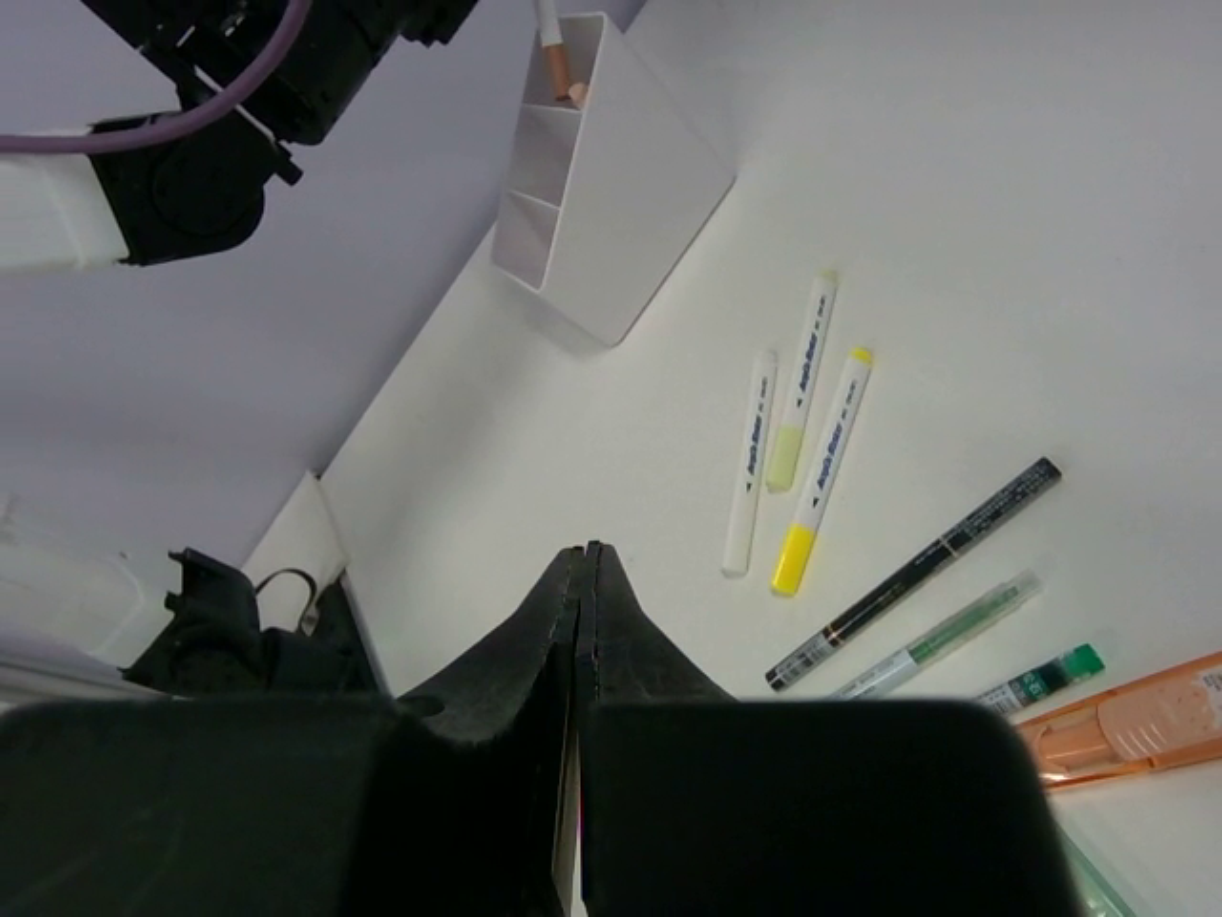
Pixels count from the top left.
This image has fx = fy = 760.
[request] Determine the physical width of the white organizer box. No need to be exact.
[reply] Just about 138mm.
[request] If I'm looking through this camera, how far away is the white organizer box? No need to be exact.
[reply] Depth: 447mm.
